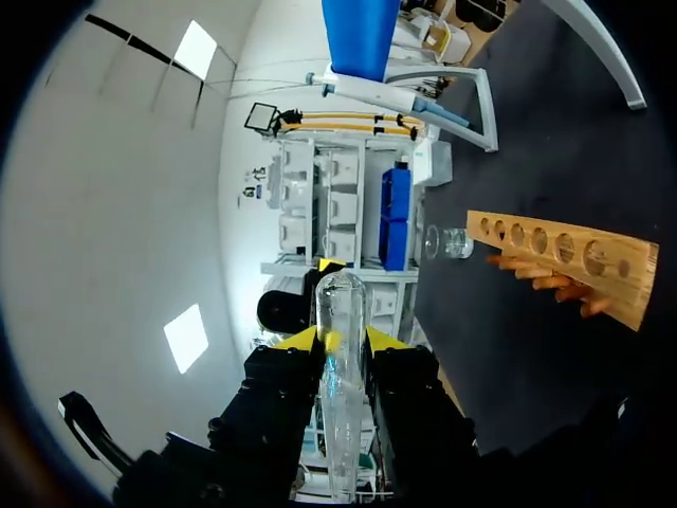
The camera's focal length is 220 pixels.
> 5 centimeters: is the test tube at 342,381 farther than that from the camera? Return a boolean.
true
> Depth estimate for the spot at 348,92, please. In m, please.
From the viewpoint of this photo, the spot at 348,92 is 0.231 meters away.
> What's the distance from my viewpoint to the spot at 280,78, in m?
Relative to the camera, the spot at 280,78 sits at a depth of 2.076 meters.
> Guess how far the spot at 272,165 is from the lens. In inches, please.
The z-distance from the camera to the spot at 272,165 is 89.5 inches.
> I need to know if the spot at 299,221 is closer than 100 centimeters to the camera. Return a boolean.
false
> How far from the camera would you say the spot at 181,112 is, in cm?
Along the camera's viewing axis, the spot at 181,112 is 142.8 centimeters out.
